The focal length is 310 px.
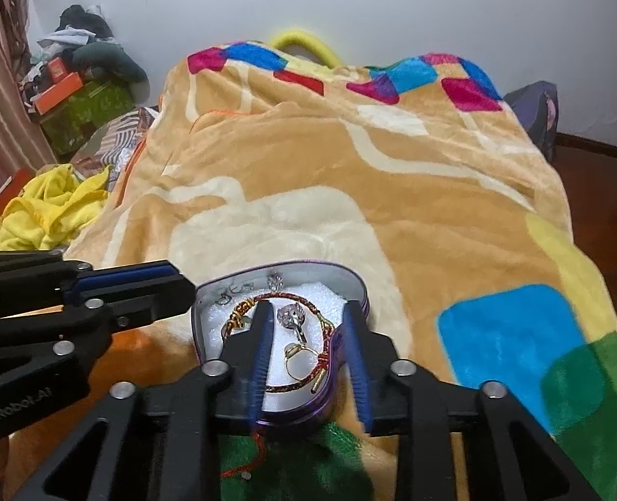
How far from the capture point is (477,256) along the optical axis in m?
0.187

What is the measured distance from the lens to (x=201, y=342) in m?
0.145

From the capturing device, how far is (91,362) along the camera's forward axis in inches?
2.84

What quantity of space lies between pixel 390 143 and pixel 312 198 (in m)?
0.105

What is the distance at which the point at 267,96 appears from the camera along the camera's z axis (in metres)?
0.486

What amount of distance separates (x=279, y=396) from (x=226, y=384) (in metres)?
0.057

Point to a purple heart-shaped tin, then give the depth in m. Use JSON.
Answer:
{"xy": [353, 276], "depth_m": 0.170}

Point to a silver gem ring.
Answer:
(291,316)

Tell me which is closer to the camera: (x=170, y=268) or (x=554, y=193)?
(x=170, y=268)

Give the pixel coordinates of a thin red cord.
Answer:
(251,464)

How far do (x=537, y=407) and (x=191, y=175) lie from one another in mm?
350

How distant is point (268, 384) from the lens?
0.134 meters

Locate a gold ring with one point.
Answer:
[298, 358]

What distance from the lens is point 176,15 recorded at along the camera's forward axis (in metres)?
1.056

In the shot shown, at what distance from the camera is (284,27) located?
1.087m

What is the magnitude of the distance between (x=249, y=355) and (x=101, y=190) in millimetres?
583

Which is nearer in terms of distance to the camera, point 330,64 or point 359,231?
point 359,231

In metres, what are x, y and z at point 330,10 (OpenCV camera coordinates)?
(0.098, -1.008, 0.993)

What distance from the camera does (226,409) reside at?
6.7cm

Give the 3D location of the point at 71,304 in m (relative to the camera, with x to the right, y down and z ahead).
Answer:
(-0.099, 0.024, 0.099)

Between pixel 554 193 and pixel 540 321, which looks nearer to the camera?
pixel 540 321
